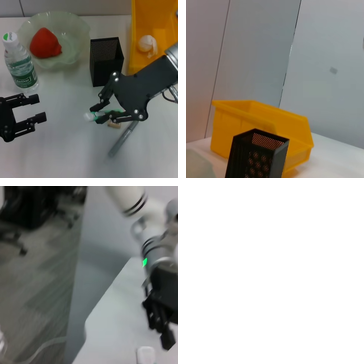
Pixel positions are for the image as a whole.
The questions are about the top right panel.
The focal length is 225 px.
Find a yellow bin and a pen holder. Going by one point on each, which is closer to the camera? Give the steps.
Yellow bin: at (266, 122), depth: about 45.0 cm
Pen holder: at (255, 154), depth: about 34.3 cm
Comparison: 34.3 < 45.0
Closer: pen holder
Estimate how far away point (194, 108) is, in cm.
56.4
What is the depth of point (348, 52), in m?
0.942
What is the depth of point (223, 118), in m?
0.514
